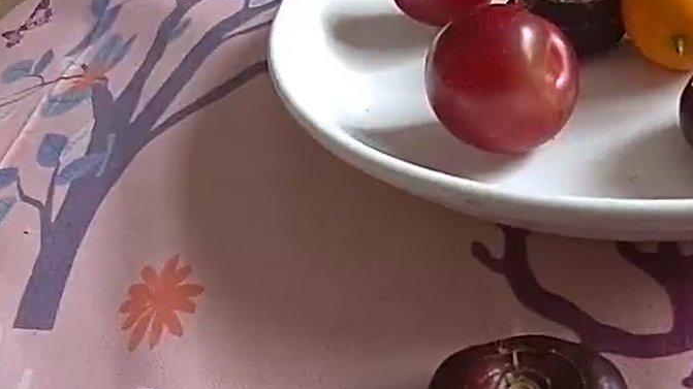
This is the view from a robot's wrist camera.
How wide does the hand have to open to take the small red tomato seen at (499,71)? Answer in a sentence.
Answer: From the image, the width of the small red tomato seen at (499,71) is estimated at 1.6 inches.
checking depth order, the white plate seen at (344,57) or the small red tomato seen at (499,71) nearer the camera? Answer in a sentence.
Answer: Weighing the white plate seen at (344,57) against the small red tomato seen at (499,71) for camera distance, the nearer is the small red tomato.
